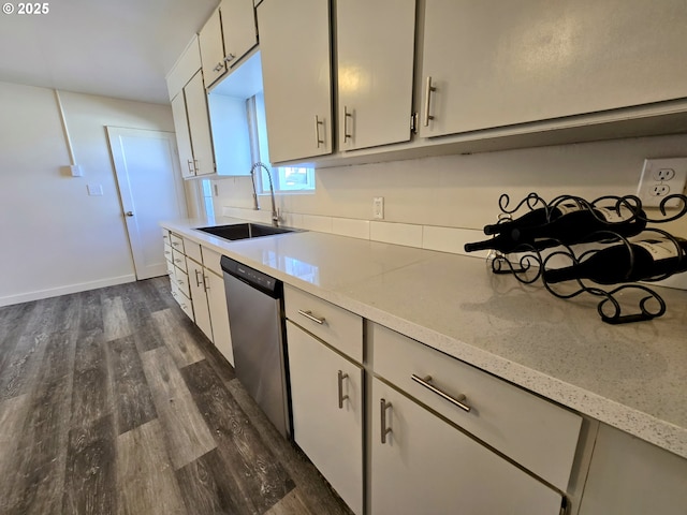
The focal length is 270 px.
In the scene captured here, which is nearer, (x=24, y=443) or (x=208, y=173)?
(x=24, y=443)

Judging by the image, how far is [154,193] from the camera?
380 centimetres

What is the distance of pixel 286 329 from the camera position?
1.12 m

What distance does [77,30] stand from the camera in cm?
189

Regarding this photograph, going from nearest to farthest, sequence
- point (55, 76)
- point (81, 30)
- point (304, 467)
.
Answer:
point (304, 467) < point (81, 30) < point (55, 76)

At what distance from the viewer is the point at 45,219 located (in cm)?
313

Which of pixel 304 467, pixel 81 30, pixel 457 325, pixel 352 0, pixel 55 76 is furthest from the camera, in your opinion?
pixel 55 76

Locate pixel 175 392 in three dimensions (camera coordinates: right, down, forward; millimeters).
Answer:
(-1039, 834, 1687)

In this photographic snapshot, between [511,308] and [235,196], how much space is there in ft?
9.02

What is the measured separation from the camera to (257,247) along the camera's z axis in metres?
1.41

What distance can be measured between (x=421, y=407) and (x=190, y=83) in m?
2.82

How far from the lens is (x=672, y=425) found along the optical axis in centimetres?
33

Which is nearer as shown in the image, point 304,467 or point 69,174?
point 304,467

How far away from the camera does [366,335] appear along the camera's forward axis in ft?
2.48

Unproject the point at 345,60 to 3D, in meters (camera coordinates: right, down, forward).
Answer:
(0.01, -0.76, 1.06)

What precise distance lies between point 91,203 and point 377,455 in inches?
170

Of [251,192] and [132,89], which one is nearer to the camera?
[251,192]

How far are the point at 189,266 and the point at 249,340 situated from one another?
110 centimetres

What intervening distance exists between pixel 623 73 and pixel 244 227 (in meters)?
2.34

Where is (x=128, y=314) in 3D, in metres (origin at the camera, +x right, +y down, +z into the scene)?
(-2.19, 0.58, 2.77)

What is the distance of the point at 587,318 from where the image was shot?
576 mm

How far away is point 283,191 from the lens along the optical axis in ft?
6.99

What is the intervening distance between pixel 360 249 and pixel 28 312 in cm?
379
